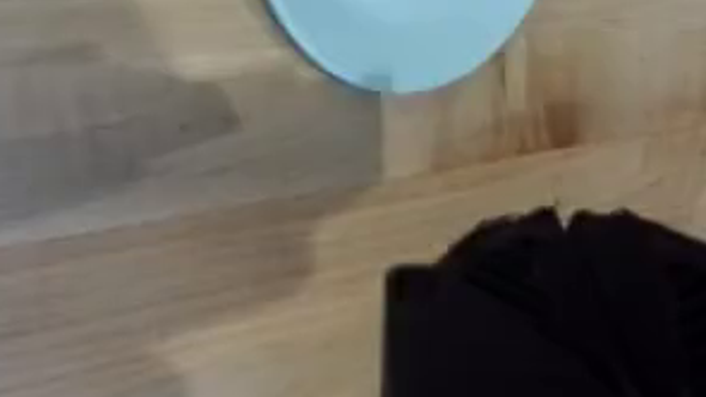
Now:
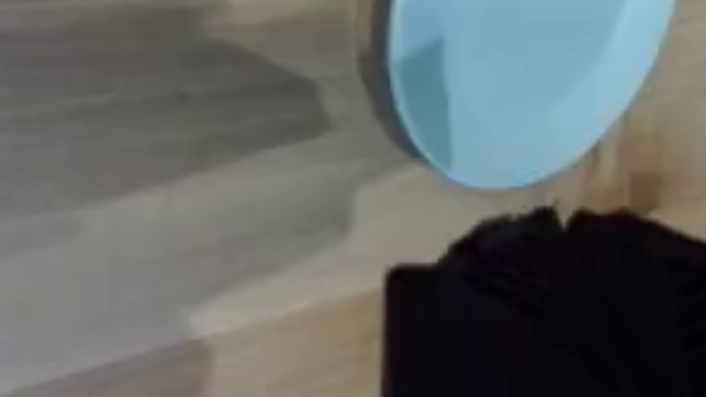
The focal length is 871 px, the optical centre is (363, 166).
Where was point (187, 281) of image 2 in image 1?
[52, 168]
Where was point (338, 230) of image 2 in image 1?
[225, 122]
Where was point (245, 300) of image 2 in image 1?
[119, 197]
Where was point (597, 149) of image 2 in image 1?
[501, 66]
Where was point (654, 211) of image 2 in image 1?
[576, 146]
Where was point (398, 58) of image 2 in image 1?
out of view
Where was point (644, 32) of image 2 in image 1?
out of view
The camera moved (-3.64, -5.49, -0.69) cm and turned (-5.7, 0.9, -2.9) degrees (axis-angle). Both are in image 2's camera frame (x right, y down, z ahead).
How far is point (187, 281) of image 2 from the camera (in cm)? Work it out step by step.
Match in image 1: (52, 168)
Lens distortion: small
Without the rotation = (52, 168) rotated by (5.7, -0.9, 2.9) degrees = (37, 65)
Shift in y = 65 - 281 = -216 px
Pixels from centre = 65 - 166 = -101 px
Depth = (focal length * move down - pixels from centre * move ahead) / shift = (871 * (-5.49) - (-101) * (-0.69)) / (-216) = (-4781.79 - 69.69) / (-216) = -4851.48 / (-216) = 22.5 cm
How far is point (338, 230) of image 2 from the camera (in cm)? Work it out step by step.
Match in image 1: (225, 122)
Lens distortion: small
Without the rotation = (225, 122) rotated by (5.7, -0.9, 2.9) degrees = (214, 27)
Shift in y = 27 - 230 = -203 px
Pixels from centre = 27 - 166 = -139 px
Depth = (focal length * move down - pixels from centre * move ahead) / shift = (871 * (-5.49) - (-139) * (-0.69)) / (-203) = (-4781.79 - 95.91) / (-203) = -4877.7 / (-203) = 24.0 cm
